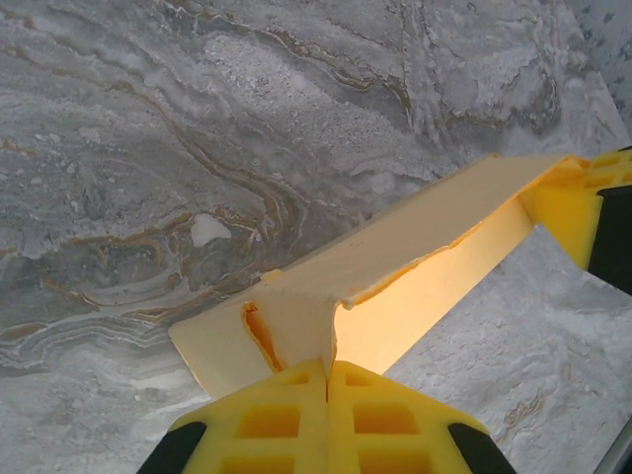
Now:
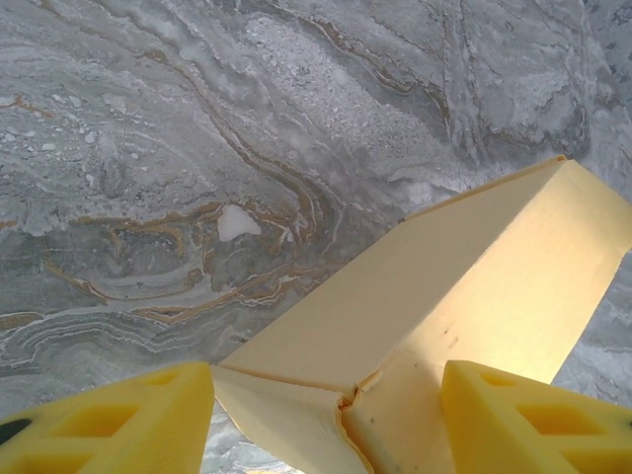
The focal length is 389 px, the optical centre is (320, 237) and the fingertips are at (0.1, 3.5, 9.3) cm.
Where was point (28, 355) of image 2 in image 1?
[38, 358]
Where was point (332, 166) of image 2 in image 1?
[294, 168]
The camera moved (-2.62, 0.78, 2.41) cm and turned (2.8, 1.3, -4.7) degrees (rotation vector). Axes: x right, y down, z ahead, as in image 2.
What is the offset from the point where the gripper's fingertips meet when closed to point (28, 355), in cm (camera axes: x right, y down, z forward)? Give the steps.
Match in image 1: (38, 358)
Lens distortion: small, but the shift is too small to rely on once the turn is undone
Depth ≈ 13.6 cm
Right of the camera ≈ -10.4 cm
Down from the camera ≈ 4.2 cm
Offset = (right, down, depth) − fingertips = (-10.4, 4.2, 13.6) − (0.1, 3.5, 9.3) = (-10.5, 0.7, 4.3) cm
Between the fingers? no
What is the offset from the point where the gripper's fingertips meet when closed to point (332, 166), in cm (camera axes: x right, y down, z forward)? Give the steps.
Match in image 1: (294, 168)
Lens distortion: small
Without the rotation = (294, 168) rotated by (-2.8, -1.3, 4.7) degrees = (290, 185)
Parallax in x = 290 − 332 = -42 px
Pixels from centre = 290 − 320 = -30 px
Depth = (focal length × move right − pixels from centre × move ahead) ÷ parallax = (389 × (-2.62) − (-30) × 2.41) ÷ (-42) = (-1019.18 − (-72.3)) ÷ (-42) = -946.88 ÷ (-42) = 22.5 cm
Right of the camera = (x − centre x) × depth ÷ focal length = (332 − 320) × 22.5 ÷ 389 = 0.7 cm
Down from the camera = (y − centre y) × depth ÷ focal length = (166 − 237) × 22.5 ÷ 389 = -4.1 cm
Offset = (right, down, depth) − fingertips = (0.7, -4.1, 22.5) − (0.1, 3.5, 9.3) = (0.6, -7.6, 13.2) cm
Between the fingers? no
